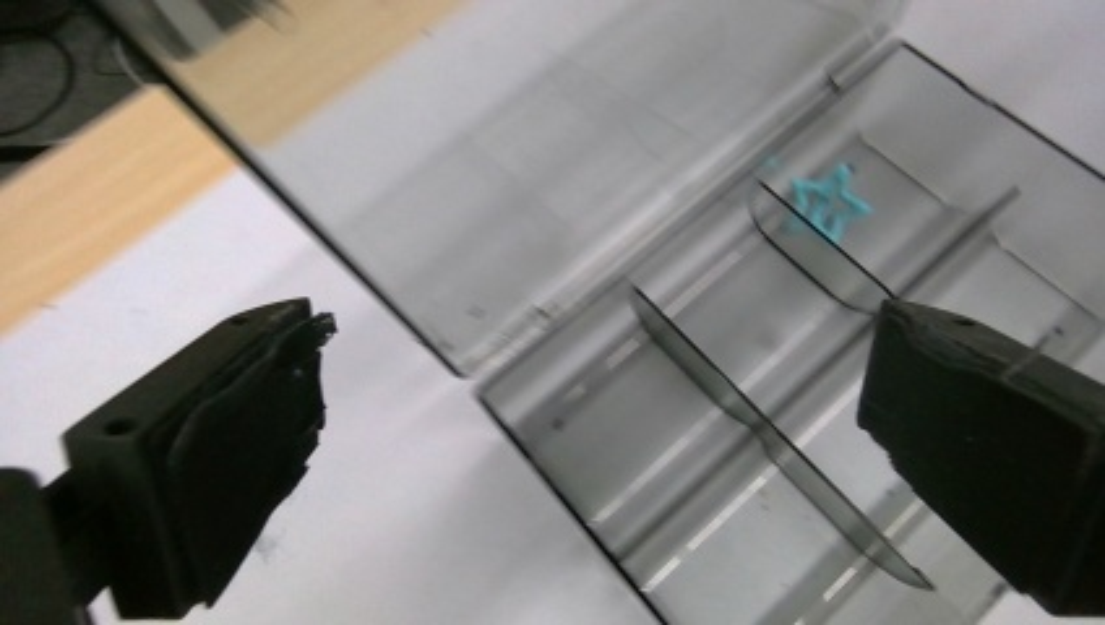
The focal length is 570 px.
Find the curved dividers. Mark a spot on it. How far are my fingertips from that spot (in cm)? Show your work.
Where the fingertips would meet: pixel (601, 350), depth ≈ 11.4 cm
Curved dividers: pixel (770, 457), depth ≈ 18.8 cm
Forward = object depth − fingertip depth = 18.8 − 11.4 = 7.4 cm
Right of the fingertips ≈ 6.3 cm
Down from the fingertips ≈ 4.1 cm
Total distance = √(forward² + right² + down²) = √(7.4² + 6.3² + 4.1²) = 10.5 cm
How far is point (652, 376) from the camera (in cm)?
20.0
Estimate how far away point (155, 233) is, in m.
0.238
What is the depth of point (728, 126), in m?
0.234
